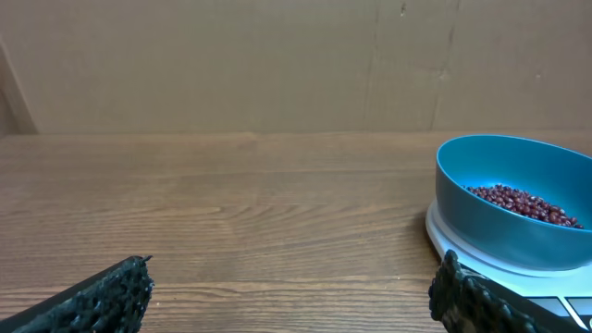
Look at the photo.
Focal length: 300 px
The scale at pixel x=558, y=289 within 0.1 m of the fingers' ends?
(A) Yes (B) No
B

How far must the end effector move forward until its tips are level with the bowl at pixel x=539, y=167?
(A) 0.049 m (B) 0.023 m (C) 0.107 m (D) 0.232 m
D

Side offset from my fingertips to the bowl at pixel x=539, y=167?
(A) 0.274 m to the right (B) 0.274 m to the left
A

